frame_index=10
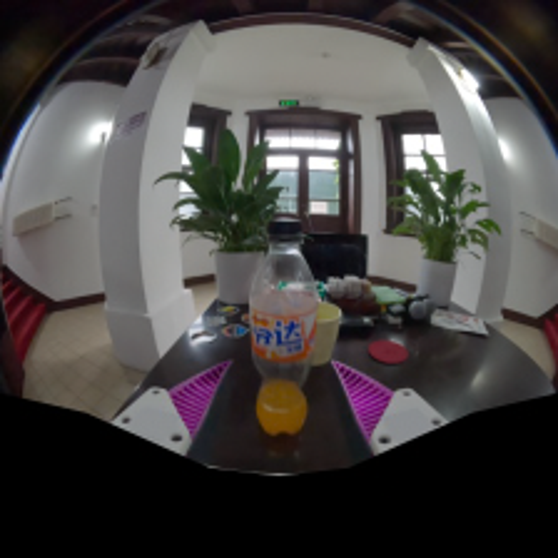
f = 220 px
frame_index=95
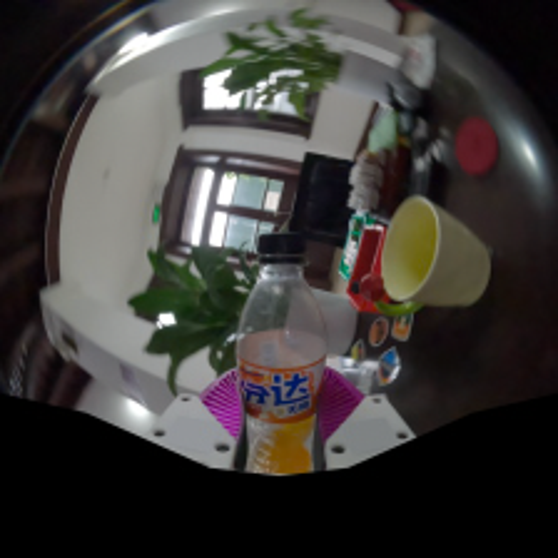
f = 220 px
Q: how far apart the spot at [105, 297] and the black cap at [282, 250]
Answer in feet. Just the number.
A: 11.6
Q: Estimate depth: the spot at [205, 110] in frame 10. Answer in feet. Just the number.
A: 9.2
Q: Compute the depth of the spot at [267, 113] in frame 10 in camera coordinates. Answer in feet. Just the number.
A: 10.0
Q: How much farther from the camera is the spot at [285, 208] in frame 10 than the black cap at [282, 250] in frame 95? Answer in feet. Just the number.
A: 12.5
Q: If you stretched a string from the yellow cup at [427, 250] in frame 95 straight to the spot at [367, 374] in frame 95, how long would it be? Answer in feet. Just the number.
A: 0.9
